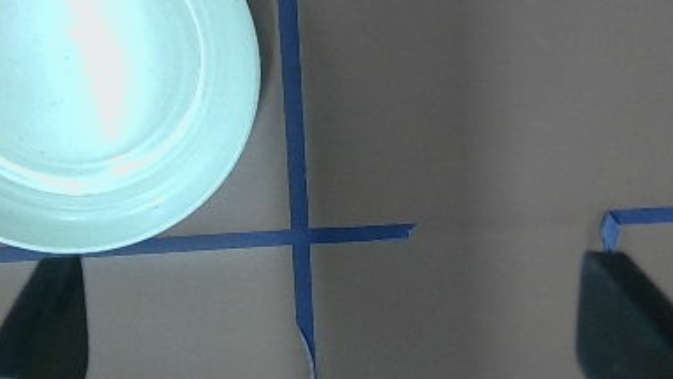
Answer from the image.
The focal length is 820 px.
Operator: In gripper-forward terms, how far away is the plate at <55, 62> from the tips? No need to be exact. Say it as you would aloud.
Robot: twenty-six centimetres
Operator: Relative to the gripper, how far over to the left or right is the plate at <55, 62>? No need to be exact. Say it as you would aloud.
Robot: left: thirteen centimetres
